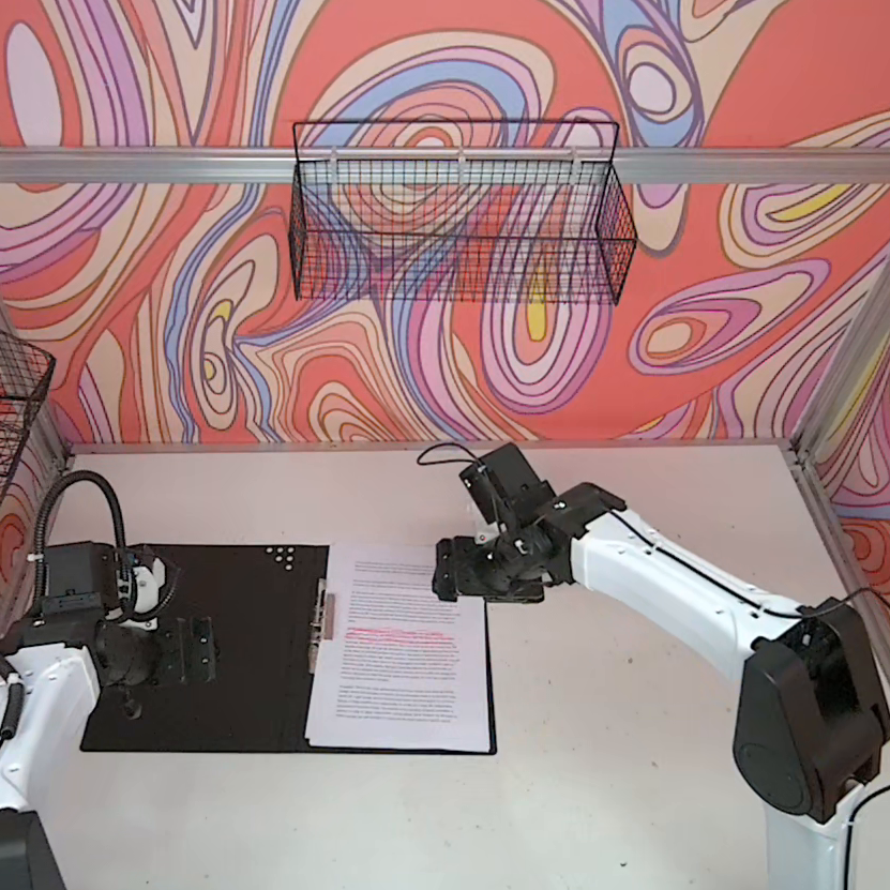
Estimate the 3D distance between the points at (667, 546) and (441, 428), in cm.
68.1
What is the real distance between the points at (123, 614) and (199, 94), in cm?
58.6
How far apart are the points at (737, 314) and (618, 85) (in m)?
0.381
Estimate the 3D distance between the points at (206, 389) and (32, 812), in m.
0.847
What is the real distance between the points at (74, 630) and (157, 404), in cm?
66.8
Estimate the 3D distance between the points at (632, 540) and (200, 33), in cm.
70.4
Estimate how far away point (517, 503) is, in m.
0.732
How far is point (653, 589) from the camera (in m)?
0.601
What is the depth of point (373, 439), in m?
1.283
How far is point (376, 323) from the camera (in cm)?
112.3
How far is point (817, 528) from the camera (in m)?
1.150
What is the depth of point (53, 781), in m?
0.518
